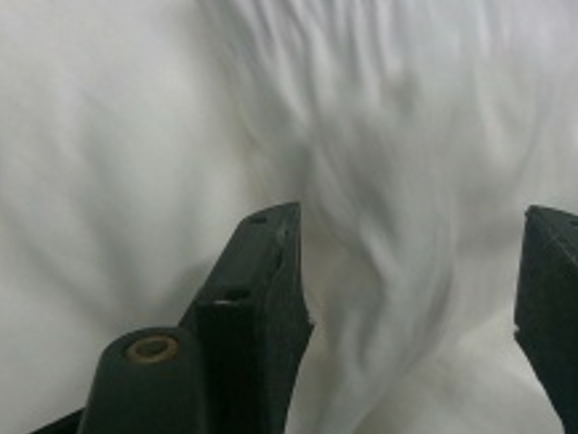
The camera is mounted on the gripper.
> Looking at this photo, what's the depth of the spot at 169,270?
6.7in
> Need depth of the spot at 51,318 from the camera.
6.4in
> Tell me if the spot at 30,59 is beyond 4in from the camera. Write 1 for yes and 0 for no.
1
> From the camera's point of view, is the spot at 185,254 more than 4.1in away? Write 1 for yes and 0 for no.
1
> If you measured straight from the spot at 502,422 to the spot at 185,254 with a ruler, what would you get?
4.0in
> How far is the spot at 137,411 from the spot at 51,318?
4.3in
